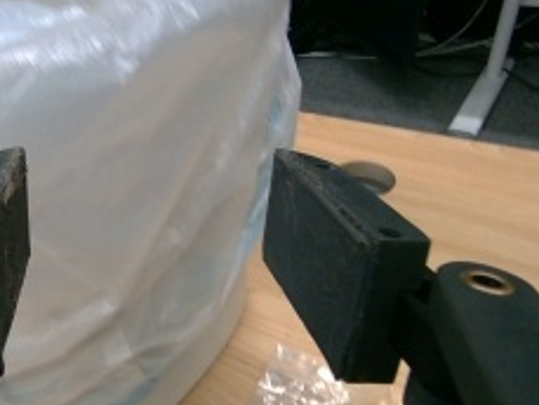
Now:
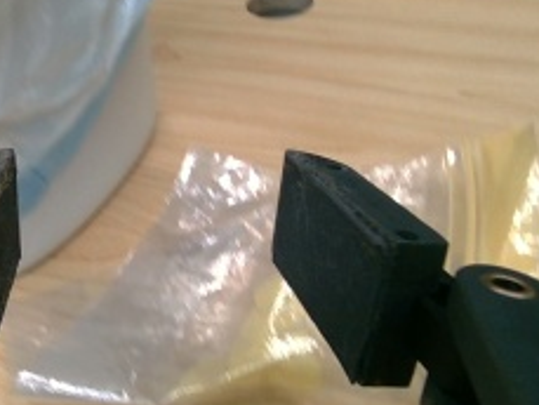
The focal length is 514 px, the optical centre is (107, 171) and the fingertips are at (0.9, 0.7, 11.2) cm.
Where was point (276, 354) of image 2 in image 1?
out of view
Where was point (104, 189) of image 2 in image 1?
[199, 373]
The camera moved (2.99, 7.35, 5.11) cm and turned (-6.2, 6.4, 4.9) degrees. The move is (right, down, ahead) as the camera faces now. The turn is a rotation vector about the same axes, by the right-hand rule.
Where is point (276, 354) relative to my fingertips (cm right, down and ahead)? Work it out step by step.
In image 1: out of view, so can't triangulate
Estimated depth ~ 17.8 cm
Right of the camera = (x - centre x) * depth / focal length = (276 - 107) * 17.8 / 514 = 5.9 cm
Down from the camera = (y - centre y) * depth / focal length = (354 - 171) * 17.8 / 514 = 6.3 cm
From the fingertips = (right, down, depth) - fingertips = (5.9, 6.3, 17.8) - (0.9, 0.7, 11.2) = (5.0, 5.6, 6.6) cm
Between the fingers? no
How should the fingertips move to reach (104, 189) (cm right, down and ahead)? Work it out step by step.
In image 1: (199, 373)
Lens distortion: small
With the camera's turn undone = (199, 373) rotated by (6.2, -6.4, -4.9) degrees = (152, 303)
Parallax in y = 303 - 189 = 114 px
Pixels from centre = 303 - 171 = 132 px
Depth = (focal length * move down - pixels from centre * move ahead) / parallax = (514 * 7.35 - 132 * 5.11) / 114 = (3777.9 - 674.52) / 114 = 3103.38 / 114 = 27.2 cm
Right of the camera = (x - centre x) * depth / focal length = (104 - 107) * 27.2 / 514 = -0.2 cm
Down from the camera = (y - centre y) * depth / focal length = (189 - 171) * 27.2 / 514 = 1.0 cm
From the fingertips = (right, down, depth) - fingertips = (-0.2, 1.0, 27.2) - (0.9, 0.7, 11.2) = (-1.1, 0.3, 16.0) cm
Between the fingers? no
